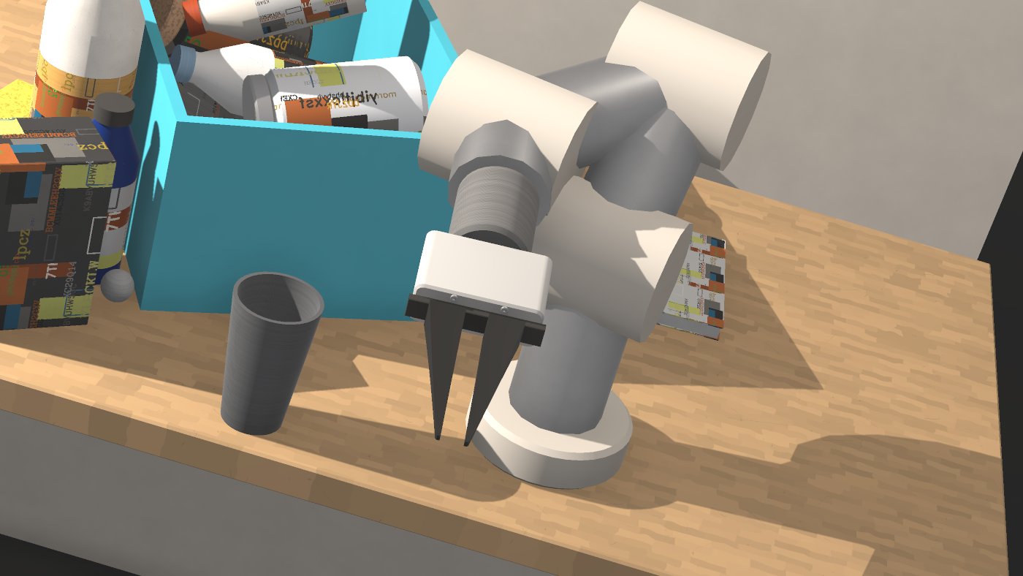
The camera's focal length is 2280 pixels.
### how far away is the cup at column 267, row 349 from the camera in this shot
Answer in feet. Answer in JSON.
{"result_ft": 5.3}

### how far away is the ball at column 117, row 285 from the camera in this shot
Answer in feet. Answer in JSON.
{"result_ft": 5.7}

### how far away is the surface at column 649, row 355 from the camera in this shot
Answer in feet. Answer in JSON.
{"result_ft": 6.2}

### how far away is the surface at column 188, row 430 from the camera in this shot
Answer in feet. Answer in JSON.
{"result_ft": 5.4}

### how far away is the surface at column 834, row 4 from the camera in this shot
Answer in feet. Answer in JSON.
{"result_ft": 7.2}

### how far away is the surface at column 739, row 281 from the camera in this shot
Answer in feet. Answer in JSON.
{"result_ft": 6.7}

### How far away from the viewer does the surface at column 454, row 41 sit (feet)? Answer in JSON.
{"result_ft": 7.5}

